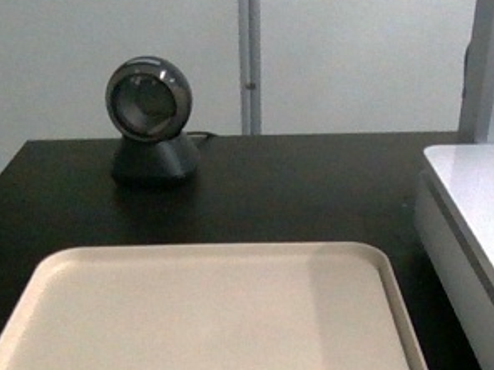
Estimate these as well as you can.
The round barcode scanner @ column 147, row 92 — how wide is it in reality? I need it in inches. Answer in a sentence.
A grasp on the round barcode scanner @ column 147, row 92 requires a jaw opening of about 3.1 in.

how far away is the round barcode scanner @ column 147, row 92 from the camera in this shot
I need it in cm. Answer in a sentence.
In this image, the depth of the round barcode scanner @ column 147, row 92 is roughly 69.9 cm.

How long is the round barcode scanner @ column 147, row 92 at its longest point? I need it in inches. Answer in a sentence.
Measured end to end, the round barcode scanner @ column 147, row 92 is approximately 5.3 in.

